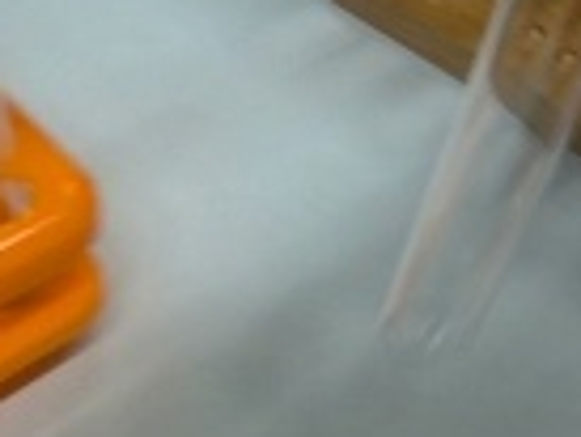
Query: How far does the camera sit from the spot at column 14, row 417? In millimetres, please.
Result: 219 mm.
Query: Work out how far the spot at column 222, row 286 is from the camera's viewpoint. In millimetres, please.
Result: 248 mm.
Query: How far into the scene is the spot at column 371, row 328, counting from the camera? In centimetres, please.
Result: 23.8 cm.
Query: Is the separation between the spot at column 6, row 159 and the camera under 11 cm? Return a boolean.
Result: False
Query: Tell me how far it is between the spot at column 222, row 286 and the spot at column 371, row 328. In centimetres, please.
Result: 4.1 cm.
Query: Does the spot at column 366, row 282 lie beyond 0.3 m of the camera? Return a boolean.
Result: False
